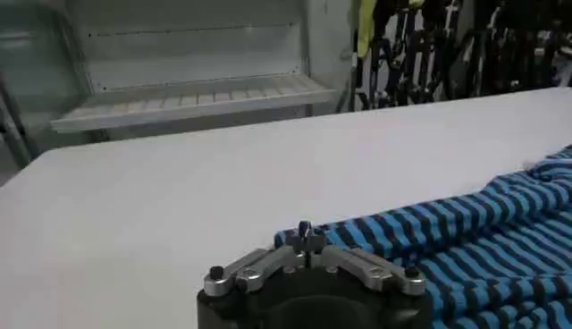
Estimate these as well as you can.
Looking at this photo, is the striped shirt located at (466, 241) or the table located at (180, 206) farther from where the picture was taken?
table

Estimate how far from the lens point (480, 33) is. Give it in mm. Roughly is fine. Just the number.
1294

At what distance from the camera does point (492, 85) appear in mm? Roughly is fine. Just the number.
1333

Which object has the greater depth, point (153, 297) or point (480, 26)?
point (480, 26)

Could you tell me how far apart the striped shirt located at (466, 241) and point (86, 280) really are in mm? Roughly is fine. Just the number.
340

